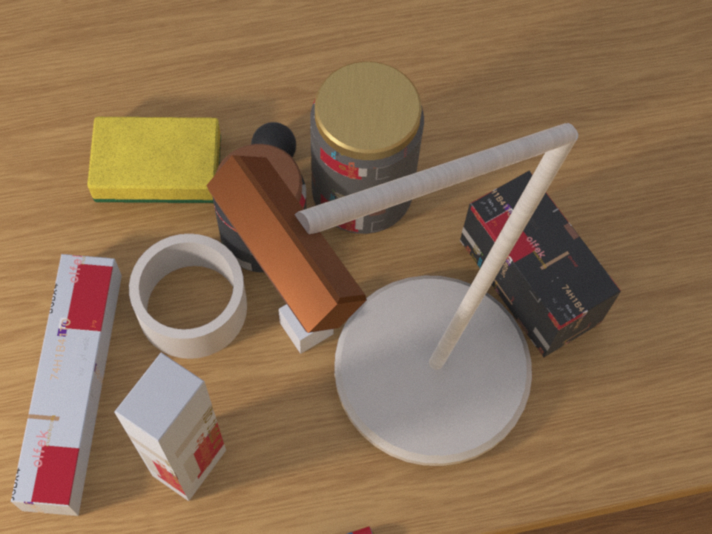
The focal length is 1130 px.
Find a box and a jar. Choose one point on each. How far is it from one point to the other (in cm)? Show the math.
Box: at (67, 386), depth ≈ 88.3 cm
Jar: at (364, 137), depth ≈ 85.8 cm
Difference in the image plane ≈ 30.0 cm
Depth difference = 88.3 − 85.8 = 2.5 cm
Straight-line distance = √(difference in the image plane² + depth difference²) = √(30.0² + 2.5²) = 30.1 cm
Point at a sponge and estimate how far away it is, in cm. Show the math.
Pixel: (153, 159)
Edge pixels: (153, 202), (154, 117)
Apparent span = √((154 − 153)² + (202 − 117)²) = 85 px
Actual span ≈ 7.5 cm
Distance from the camera = focal length × actual span ÷ apparent span = 1130 × 7.5 ÷ 85 = 99.7 cm
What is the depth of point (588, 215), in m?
0.997
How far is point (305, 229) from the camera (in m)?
0.526
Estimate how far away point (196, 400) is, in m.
0.748
